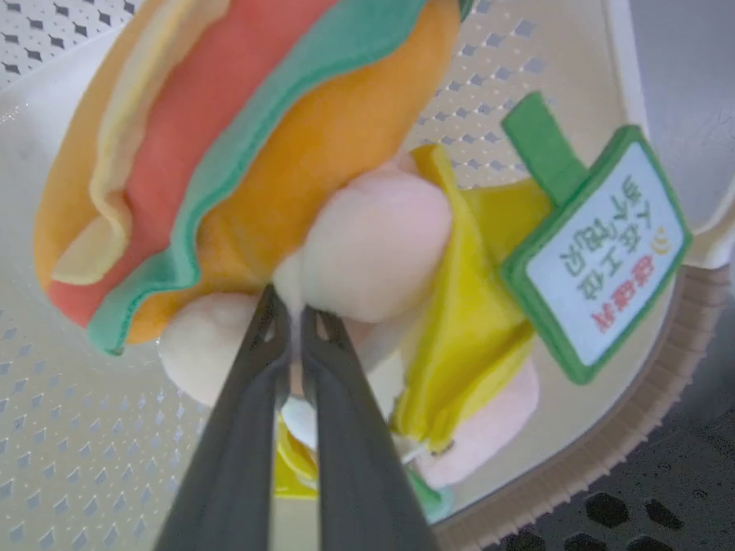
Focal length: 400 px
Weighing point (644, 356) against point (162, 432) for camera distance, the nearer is point (644, 356).
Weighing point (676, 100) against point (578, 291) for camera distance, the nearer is point (578, 291).
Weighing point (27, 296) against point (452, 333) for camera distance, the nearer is point (452, 333).
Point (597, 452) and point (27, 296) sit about 0.29 m from each other.
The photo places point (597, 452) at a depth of 0.14 m.
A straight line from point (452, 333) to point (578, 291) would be 0.03 m long.
